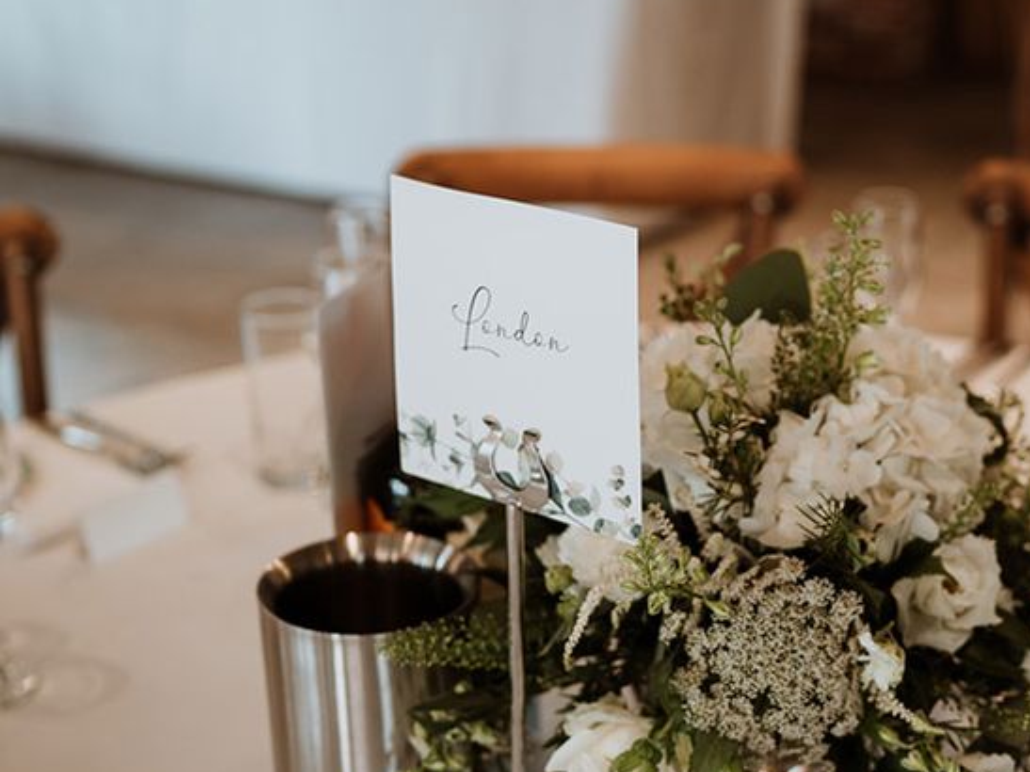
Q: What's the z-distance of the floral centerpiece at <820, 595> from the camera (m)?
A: That's 1.135 m.
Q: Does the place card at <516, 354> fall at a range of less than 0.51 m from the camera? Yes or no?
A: No.
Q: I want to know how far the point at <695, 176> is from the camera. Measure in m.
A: 2.142 m or so.
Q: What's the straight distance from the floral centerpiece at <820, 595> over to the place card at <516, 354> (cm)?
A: Looks like 15.9 cm.
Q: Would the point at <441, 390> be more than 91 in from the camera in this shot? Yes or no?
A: No.
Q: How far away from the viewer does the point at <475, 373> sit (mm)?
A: 1140 mm from the camera.
